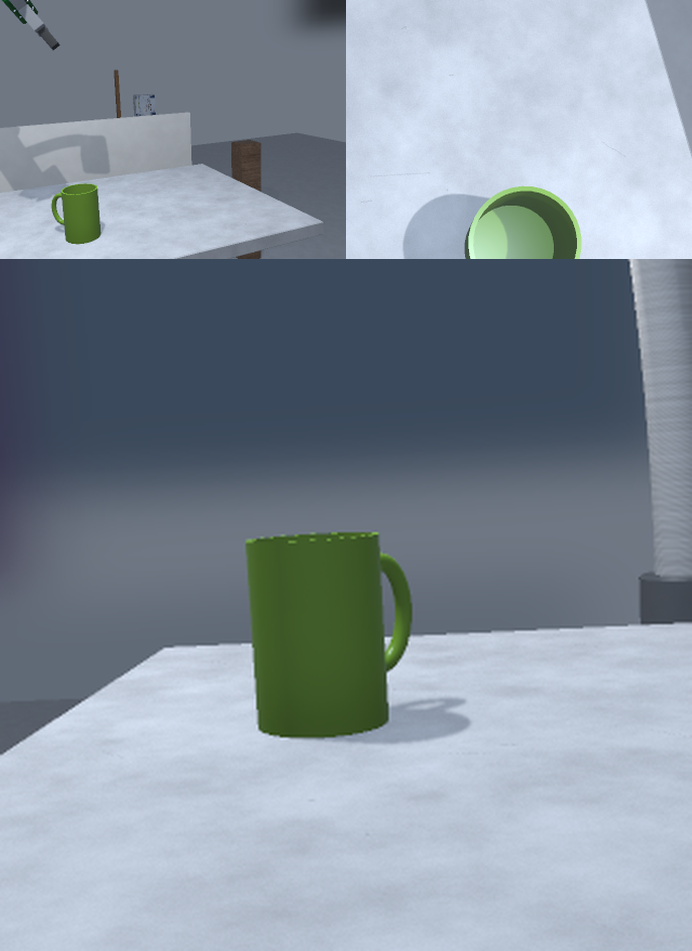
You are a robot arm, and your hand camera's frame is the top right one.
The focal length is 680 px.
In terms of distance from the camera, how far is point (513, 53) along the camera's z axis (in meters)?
0.557

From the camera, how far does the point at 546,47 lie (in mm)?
560

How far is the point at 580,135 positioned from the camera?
0.549 meters

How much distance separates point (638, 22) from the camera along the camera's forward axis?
573 millimetres

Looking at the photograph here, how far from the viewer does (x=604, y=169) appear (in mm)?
545

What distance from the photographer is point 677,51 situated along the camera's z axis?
1.491m

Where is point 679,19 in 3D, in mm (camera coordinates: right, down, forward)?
(353, -242, 1506)

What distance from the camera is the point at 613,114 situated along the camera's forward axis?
0.555 metres

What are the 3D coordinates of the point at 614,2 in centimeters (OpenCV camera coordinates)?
(7.9, -10.5, 57.5)

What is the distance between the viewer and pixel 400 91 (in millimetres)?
541

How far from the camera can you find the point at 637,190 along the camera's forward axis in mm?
544
